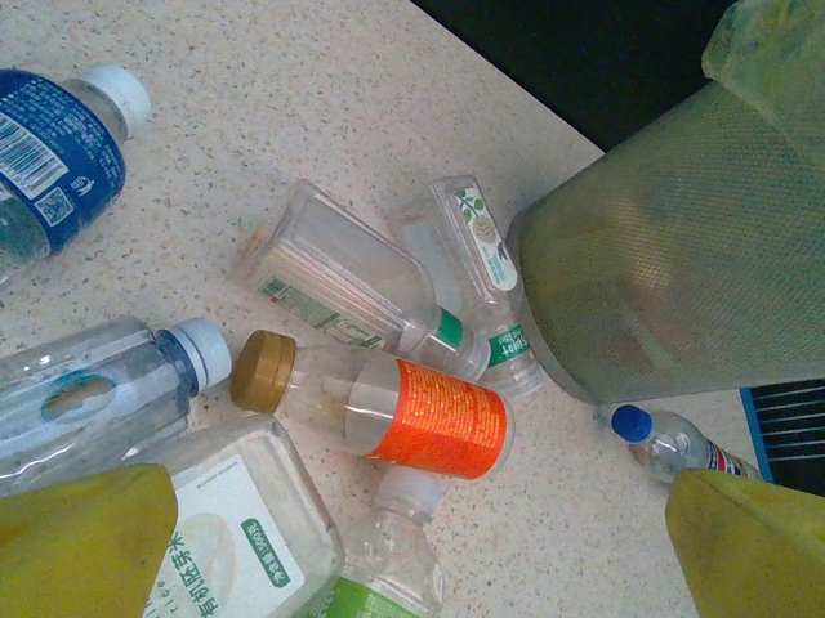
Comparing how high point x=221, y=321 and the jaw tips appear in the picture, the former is higher.
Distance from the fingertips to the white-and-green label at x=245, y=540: 13.4 centimetres.
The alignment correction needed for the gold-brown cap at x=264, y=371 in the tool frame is 7.3 centimetres to the left and 6.0 centimetres down.
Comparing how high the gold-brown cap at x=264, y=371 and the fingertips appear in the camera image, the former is higher.
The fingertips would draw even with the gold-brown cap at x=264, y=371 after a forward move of 12.7 centimetres.
